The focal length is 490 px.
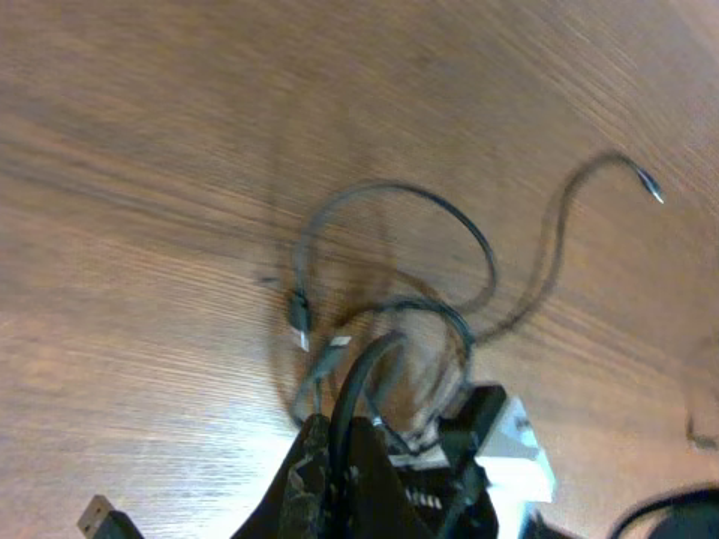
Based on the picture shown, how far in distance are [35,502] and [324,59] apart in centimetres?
25.7

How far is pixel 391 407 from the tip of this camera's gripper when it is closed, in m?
0.237

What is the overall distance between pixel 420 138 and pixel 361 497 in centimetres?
24.5

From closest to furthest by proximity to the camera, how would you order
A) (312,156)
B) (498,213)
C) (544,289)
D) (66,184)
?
1. (66,184)
2. (312,156)
3. (498,213)
4. (544,289)

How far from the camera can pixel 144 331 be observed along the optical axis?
0.762 feet

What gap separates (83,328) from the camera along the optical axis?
0.218 metres

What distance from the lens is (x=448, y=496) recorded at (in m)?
0.273

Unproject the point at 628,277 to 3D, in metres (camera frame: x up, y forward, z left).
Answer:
(-0.007, 0.422, -0.232)

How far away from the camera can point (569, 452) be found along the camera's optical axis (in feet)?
1.464

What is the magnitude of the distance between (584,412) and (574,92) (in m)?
0.279

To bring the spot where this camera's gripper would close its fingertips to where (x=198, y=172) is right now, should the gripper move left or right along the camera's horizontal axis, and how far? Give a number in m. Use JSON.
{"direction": "left", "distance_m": 0.073}

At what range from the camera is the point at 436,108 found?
282 mm

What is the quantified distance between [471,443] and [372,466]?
0.171m

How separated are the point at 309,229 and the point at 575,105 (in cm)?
21.4

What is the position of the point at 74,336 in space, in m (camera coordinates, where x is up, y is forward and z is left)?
(-0.030, 0.217, 0.130)

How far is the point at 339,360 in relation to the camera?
0.961 ft

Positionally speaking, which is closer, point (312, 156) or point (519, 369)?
point (312, 156)

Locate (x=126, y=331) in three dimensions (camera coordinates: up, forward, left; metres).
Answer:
(-0.030, 0.228, 0.111)

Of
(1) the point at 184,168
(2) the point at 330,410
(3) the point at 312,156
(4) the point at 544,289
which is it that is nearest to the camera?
(1) the point at 184,168

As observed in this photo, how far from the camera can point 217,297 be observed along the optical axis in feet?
0.807

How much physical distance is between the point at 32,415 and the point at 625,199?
0.421m

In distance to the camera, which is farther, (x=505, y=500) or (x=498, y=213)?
(x=498, y=213)

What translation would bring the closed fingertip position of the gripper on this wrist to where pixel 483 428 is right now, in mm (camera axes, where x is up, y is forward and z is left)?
(-42, 137, -62)

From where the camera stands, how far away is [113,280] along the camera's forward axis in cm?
21.9

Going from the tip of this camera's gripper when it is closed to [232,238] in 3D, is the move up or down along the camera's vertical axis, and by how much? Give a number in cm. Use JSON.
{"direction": "up", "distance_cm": 4.9}

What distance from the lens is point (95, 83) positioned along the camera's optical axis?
0.647ft

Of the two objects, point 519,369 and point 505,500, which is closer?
point 505,500
